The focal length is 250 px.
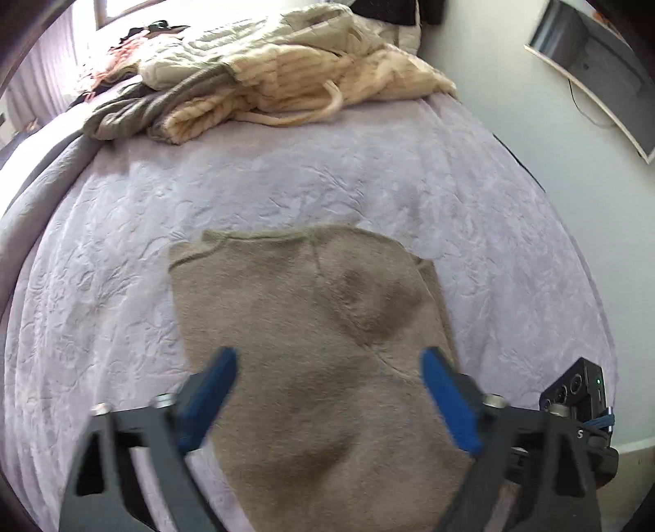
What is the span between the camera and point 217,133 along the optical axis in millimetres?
342

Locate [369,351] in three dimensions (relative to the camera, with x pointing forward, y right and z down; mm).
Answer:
(212, 35, 65)

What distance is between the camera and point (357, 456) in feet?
0.558

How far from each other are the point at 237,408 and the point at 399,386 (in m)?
0.137

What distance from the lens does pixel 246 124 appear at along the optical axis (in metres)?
0.358

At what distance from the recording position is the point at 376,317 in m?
0.225

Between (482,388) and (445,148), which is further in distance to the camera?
(445,148)

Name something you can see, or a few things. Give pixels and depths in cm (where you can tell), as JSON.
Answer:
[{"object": "taupe knit garment", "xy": [303, 327], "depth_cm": 21.6}, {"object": "lilac bed", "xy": [102, 287]}]

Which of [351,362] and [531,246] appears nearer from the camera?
[351,362]

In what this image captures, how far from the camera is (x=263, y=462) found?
0.526ft

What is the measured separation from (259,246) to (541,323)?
1.215 ft

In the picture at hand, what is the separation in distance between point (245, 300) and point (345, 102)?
410 mm

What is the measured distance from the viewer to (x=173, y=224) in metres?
0.259

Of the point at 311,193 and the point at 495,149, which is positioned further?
the point at 495,149

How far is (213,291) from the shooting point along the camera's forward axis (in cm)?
22.6

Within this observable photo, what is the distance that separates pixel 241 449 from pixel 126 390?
0.443ft

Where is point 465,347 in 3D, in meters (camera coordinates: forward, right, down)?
(0.232, 0.144, 0.074)

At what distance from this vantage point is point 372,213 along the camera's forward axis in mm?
294
